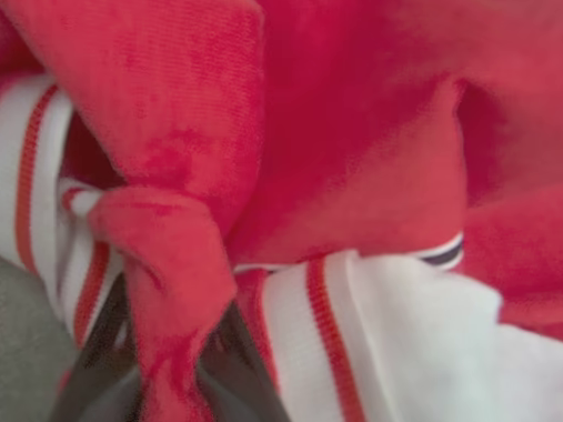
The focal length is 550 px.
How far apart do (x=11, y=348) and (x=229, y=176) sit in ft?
0.190

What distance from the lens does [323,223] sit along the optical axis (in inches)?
3.64

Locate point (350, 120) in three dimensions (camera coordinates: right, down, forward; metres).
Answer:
(0.010, -0.014, 0.091)

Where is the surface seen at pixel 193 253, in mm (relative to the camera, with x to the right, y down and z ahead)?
(-12, 6, 74)

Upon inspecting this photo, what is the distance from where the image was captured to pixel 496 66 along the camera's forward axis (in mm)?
85

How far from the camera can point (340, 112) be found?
0.092 m

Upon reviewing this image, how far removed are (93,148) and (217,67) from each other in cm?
2.3

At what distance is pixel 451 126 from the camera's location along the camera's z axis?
0.288 feet

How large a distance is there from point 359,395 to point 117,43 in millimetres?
61

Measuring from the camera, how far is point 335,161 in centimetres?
9.1

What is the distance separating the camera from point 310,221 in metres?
0.092

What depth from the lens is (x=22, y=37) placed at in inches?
2.78

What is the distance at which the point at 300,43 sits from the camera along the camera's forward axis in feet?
0.324

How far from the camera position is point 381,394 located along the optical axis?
0.083 meters

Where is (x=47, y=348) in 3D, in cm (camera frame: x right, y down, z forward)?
(-4.6, 2.7, 10.0)

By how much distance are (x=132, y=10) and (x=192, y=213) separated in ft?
0.091

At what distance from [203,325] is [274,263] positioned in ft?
0.088

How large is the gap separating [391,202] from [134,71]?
0.146 ft
